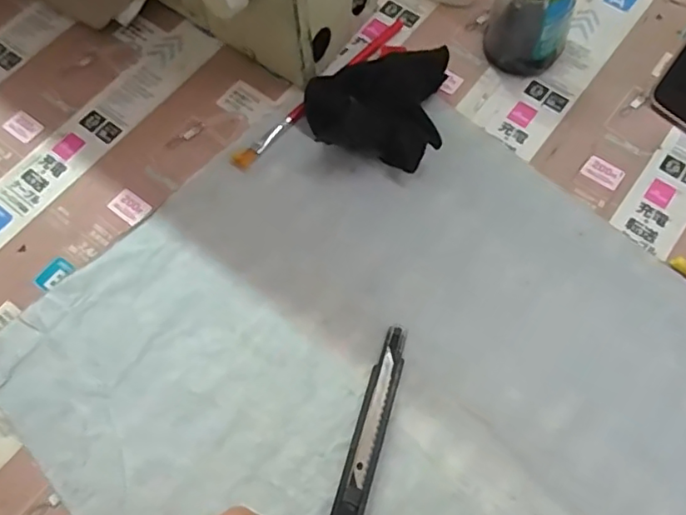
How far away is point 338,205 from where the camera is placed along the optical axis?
1.126ft

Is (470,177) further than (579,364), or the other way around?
(470,177)

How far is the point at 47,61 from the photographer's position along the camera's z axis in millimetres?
389

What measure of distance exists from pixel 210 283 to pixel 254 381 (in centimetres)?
6.2

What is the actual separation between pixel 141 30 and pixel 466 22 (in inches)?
8.75

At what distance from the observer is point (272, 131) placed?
0.360 m

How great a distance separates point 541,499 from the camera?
0.270 meters

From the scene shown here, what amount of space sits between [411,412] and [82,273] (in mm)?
199

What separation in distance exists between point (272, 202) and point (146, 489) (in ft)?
0.545

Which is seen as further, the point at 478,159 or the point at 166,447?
the point at 478,159

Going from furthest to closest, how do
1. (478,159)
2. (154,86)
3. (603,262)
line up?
(154,86), (478,159), (603,262)

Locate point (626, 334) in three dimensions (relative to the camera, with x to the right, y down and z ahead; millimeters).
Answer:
(151, 41, 298)

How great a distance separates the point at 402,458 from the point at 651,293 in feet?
0.534

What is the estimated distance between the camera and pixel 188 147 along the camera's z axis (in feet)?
1.189

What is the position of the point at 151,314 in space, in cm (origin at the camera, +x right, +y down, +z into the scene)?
(-10.4, 3.1, 31.9)

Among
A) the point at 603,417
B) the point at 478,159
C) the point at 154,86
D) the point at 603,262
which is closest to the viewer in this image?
the point at 603,417

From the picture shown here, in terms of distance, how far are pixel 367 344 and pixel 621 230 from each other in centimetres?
16.3

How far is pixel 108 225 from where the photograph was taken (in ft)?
1.128

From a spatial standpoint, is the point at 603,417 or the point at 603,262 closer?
the point at 603,417

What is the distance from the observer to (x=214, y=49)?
39.3 cm

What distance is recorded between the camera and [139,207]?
0.348 m

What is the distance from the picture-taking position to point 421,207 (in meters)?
0.337

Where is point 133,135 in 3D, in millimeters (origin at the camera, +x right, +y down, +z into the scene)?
(-132, -77, 368)
